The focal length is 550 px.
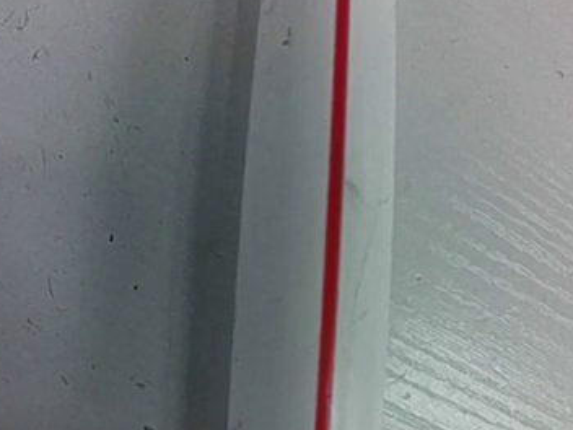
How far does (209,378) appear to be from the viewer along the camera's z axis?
0.319 ft

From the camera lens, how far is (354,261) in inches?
3.56

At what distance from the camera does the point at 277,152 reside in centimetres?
9.5

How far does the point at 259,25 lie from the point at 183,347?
6.2 centimetres

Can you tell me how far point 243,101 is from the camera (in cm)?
10.7

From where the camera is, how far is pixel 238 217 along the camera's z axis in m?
0.103

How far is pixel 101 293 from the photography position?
3.82 inches

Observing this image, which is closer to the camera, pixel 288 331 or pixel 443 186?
pixel 288 331

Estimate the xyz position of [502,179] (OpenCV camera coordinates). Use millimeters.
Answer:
(46, -8, 113)

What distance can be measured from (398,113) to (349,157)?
2.4 cm

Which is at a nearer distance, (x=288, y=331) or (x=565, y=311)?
(x=288, y=331)

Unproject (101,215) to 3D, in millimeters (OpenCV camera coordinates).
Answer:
(-34, 0, 99)

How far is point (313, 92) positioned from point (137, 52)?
0.038m

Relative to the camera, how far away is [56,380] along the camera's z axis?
3.66 inches

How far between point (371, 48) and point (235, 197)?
3.8cm

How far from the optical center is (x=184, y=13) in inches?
4.28

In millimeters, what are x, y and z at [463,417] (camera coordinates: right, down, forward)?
(36, 41, 103)

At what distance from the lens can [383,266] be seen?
9.4 centimetres
